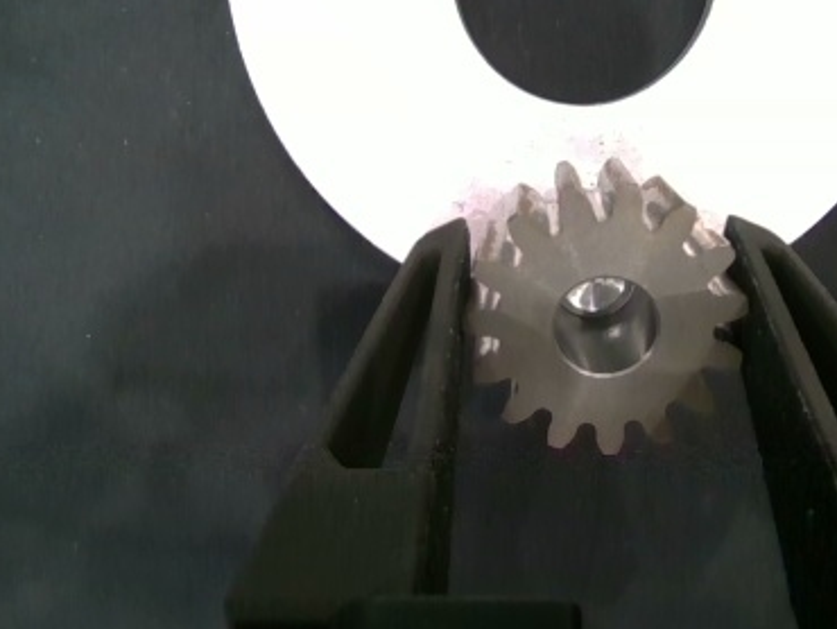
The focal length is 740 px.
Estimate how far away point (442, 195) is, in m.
0.150
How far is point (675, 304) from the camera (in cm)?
10.4
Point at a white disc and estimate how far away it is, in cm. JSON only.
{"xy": [412, 132], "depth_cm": 14.6}
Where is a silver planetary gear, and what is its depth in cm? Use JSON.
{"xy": [593, 335], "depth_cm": 11.5}
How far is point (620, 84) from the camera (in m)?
0.149
